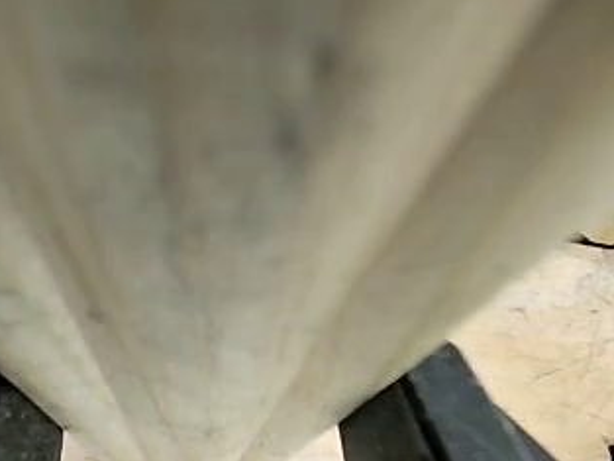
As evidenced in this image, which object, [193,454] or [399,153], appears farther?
[193,454]

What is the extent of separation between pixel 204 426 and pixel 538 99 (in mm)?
51

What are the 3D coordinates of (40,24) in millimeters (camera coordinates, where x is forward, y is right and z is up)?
(37, -17, 13)

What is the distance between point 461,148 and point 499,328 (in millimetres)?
144

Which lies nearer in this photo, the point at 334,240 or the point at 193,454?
the point at 334,240

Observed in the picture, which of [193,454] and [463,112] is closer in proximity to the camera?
[463,112]

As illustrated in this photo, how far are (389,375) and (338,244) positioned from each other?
0.025 m

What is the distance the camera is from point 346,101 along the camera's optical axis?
4.3 centimetres

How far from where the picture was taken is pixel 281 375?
2.52 inches

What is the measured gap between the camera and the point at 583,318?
0.192 meters

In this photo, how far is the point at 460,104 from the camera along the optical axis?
4.5cm

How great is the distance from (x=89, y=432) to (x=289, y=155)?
55 mm

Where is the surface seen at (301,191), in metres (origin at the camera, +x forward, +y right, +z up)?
(0.046, -0.001, 0.003)

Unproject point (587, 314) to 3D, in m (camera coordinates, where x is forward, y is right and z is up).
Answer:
(0.194, 0.082, -0.026)

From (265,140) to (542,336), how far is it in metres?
0.160

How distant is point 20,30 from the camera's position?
0.037 meters

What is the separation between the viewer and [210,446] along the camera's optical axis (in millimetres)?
79

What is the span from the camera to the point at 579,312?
0.193 metres

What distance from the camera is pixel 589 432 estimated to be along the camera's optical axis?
0.162 metres

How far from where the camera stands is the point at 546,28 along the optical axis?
0.044 meters

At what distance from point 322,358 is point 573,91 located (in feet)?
0.109
